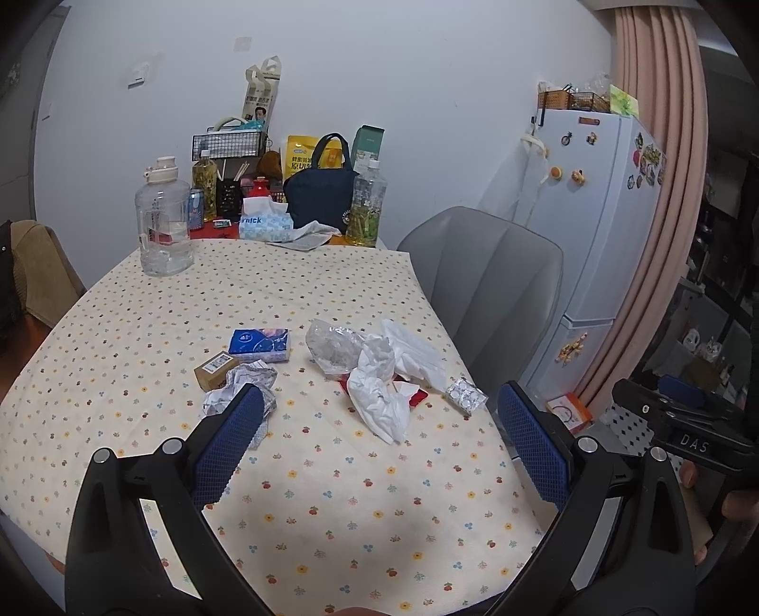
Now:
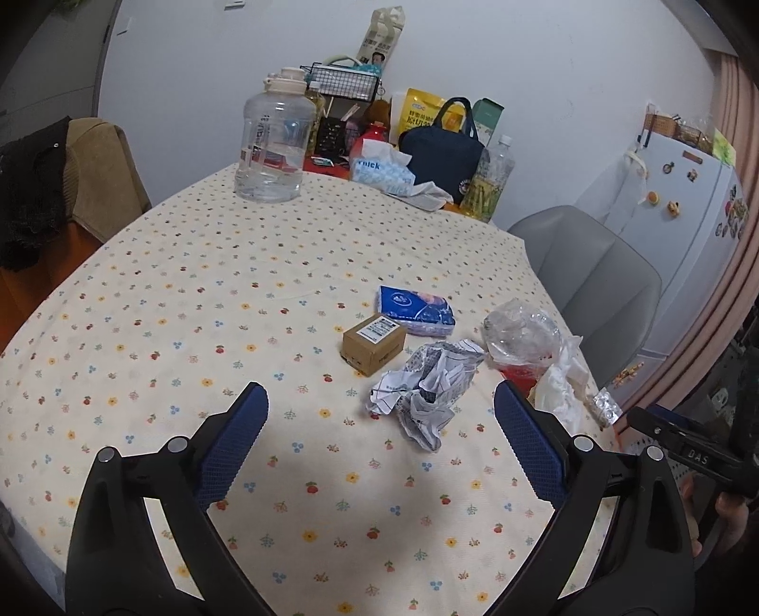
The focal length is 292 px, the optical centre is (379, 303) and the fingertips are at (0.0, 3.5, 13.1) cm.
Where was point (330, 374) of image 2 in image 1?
[191, 400]
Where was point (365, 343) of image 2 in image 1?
[206, 374]
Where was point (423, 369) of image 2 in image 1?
[230, 385]
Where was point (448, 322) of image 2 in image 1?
[280, 348]
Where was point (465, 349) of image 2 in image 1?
[256, 367]
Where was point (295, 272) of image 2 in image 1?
[178, 331]
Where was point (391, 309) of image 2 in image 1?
[235, 347]
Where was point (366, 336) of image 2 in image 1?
[207, 369]
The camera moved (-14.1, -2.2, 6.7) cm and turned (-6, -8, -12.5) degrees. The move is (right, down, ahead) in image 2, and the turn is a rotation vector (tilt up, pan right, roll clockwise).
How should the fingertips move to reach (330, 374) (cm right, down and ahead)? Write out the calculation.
Same point in image 1: (191, 400)
Lens distortion: too large to triangulate
Depth ≈ 22.2 cm
Right of the camera = (x − centre x) × depth ÷ focal length = (330 − 379) × 22.2 ÷ 292 = -3.7 cm
Down from the camera = (y − centre y) × depth ÷ focal length = (374 − 303) × 22.2 ÷ 292 = 5.4 cm
From the fingertips = (right, down, depth) − fingertips = (-3.7, 5.4, 22.2) − (0.0, 3.5, 13.1) = (-3.7, 1.9, 9.1) cm
Is that point where the fingertips would close? no
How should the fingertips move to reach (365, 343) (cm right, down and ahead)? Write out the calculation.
Same point in image 1: (206, 374)
Lens distortion: too large to triangulate
Depth ≈ 22.0 cm
Right of the camera = (x − centre x) × depth ÷ focal length = (365 − 379) × 22.0 ÷ 292 = -1.1 cm
Down from the camera = (y − centre y) × depth ÷ focal length = (343 − 303) × 22.0 ÷ 292 = 3.0 cm
From the fingertips = (right, down, depth) − fingertips = (-1.1, 3.0, 22.0) − (0.0, 3.5, 13.1) = (-1.1, -0.5, 8.9) cm
Is that point where the fingertips would close? no
